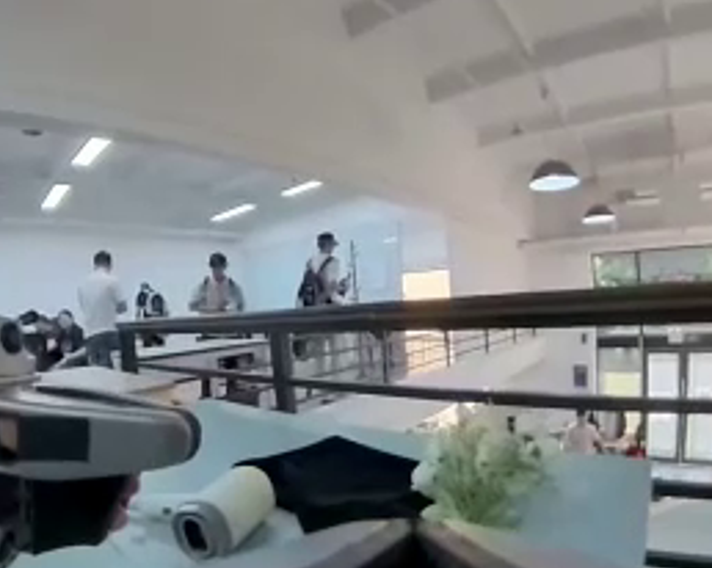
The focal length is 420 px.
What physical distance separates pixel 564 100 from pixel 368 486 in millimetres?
5599

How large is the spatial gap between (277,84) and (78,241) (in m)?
3.631

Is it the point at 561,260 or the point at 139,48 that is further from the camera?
the point at 561,260

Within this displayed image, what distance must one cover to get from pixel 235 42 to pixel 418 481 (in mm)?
3586

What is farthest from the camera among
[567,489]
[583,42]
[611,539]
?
[583,42]

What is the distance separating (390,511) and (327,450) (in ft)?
0.851

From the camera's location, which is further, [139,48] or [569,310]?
[139,48]

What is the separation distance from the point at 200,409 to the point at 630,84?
5.553 metres

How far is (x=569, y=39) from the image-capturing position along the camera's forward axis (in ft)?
12.244

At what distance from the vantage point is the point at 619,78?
13.398ft

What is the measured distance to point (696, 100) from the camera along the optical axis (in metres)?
3.821

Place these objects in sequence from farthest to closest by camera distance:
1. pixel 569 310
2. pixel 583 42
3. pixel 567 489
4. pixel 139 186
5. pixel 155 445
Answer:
pixel 139 186, pixel 583 42, pixel 569 310, pixel 567 489, pixel 155 445

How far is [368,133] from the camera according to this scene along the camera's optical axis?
170.16 inches

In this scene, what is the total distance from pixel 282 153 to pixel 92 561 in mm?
3584

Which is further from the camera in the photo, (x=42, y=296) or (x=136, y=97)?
(x=42, y=296)

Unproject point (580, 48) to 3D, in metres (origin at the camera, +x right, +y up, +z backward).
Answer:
(2.285, 2.546, -3.691)

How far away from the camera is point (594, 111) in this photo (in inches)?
182.17

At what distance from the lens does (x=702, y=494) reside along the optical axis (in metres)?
0.595

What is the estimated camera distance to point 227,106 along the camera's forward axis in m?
3.192

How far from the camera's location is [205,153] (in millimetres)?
3140

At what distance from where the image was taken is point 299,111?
145.24 inches

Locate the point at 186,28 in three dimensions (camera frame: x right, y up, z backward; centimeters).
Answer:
(-129.9, 188.5, -281.3)

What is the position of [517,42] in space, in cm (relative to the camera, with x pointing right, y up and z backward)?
(161.4, 256.8, -383.8)
